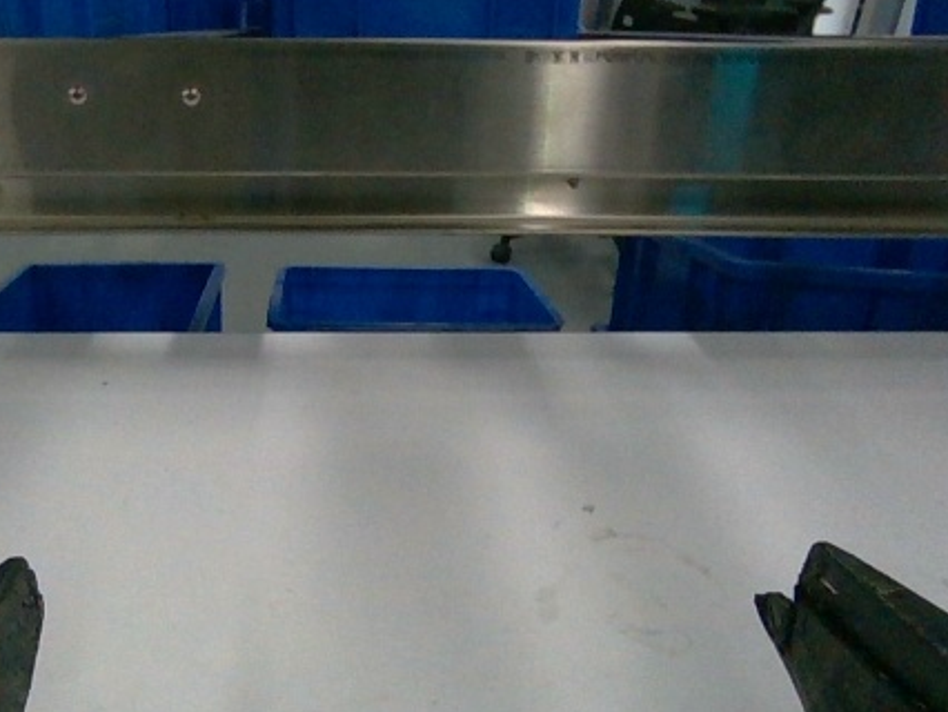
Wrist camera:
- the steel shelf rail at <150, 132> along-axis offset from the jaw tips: 38.3 cm.
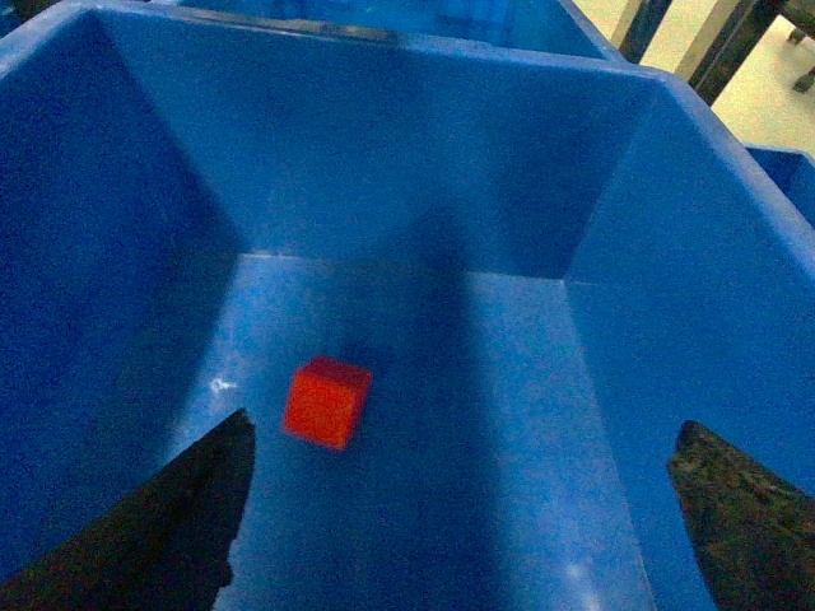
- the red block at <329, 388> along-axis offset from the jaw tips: 13.6 cm.
